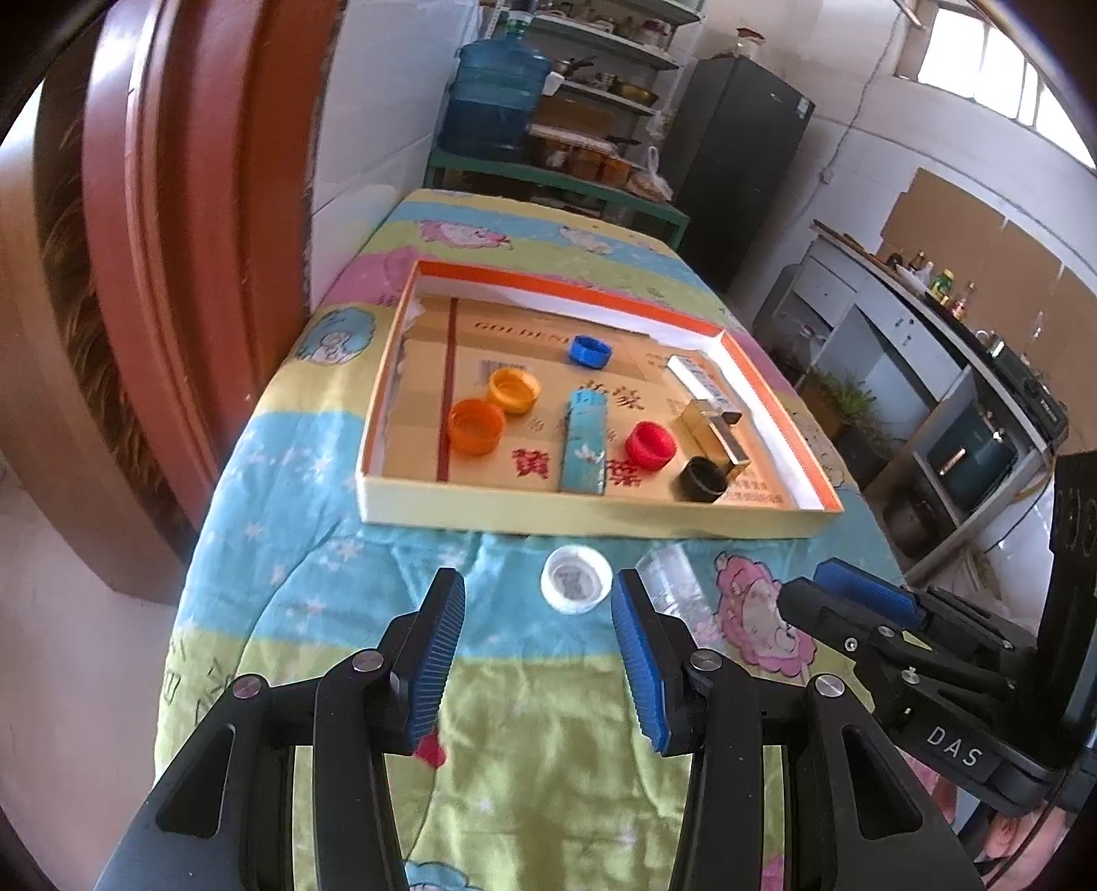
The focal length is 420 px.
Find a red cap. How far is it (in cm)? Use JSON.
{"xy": [649, 443], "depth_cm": 26.5}
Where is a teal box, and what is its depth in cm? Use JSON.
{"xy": [584, 449], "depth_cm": 22.9}
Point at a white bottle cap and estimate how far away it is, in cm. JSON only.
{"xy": [576, 576], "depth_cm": 18.7}
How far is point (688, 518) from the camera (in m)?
0.206
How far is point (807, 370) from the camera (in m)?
1.348
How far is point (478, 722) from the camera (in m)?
0.138
